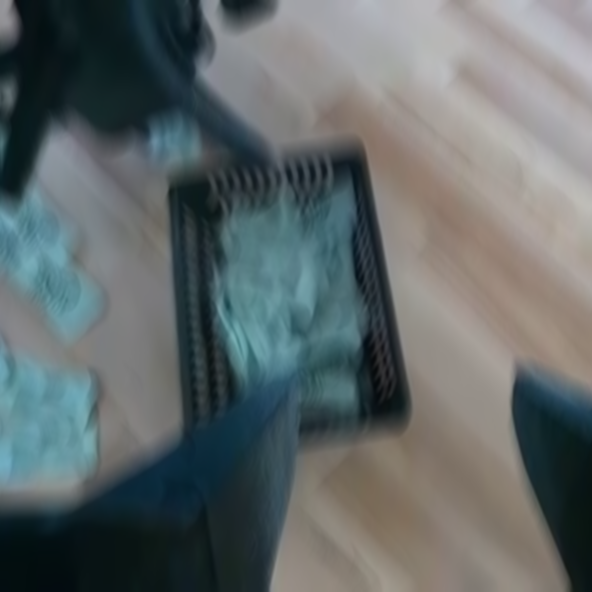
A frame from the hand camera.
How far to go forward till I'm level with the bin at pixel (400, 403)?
~139 mm

